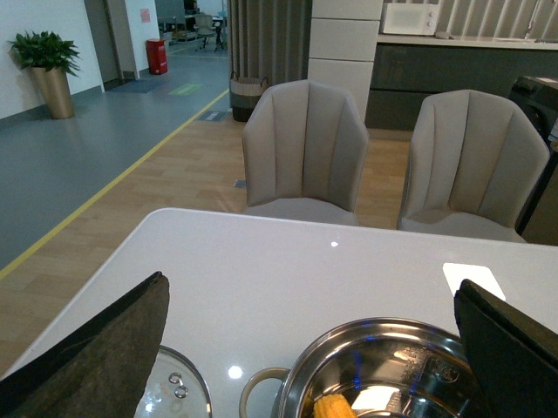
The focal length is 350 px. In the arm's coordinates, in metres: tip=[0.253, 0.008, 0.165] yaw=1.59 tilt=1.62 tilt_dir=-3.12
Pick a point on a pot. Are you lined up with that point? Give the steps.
Pot: at (384, 344)
Going straight down, the gripper lands: below the image
Gap right in the image ≈ 0.109 m
Gap up in the image ≈ 0.182 m
Image right, in the arm's axes = (cos(yaw), sin(yaw)) = (cos(1.59), sin(1.59)) = (-0.019, 1.000)
Image up, in the arm's axes = (-sin(yaw), cos(yaw)) = (-1.000, -0.019)
Move = gap right · image right + gap up · image up = 0.109 · (-0.019, 1.000) + 0.182 · (-1.000, -0.019) = (-0.184, 0.106) m
Target = tip + move = (0.253, 0.008) + (-0.184, 0.106) = (0.069, 0.114) m
Length of the move = √((-0.184)² + 0.106²) = 0.212 m
Lined up (within 0.02 m)? 0.212 ≥ 0.02, so no
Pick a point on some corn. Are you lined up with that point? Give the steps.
Corn: at (336, 406)
Going straight down, the gripper lands: below the image
Gap right in the image ≈ 0.057 m
Gap up in the image ≈ 0.140 m
Image right, in the arm's axes = (cos(yaw), sin(yaw)) = (cos(1.59), sin(1.59)) = (-0.019, 1.000)
Image up, in the arm's axes = (-sin(yaw), cos(yaw)) = (-1.000, -0.019)
Move = gap right · image right + gap up · image up = 0.057 · (-0.019, 1.000) + 0.140 · (-1.000, -0.019) = (-0.141, 0.054) m
Target = tip + move = (0.253, 0.008) + (-0.141, 0.054) = (0.112, 0.062) m
Length of the move = √((-0.141)² + 0.054²) = 0.151 m
Lined up (within 0.02 m)? 0.151 ≥ 0.02, so no
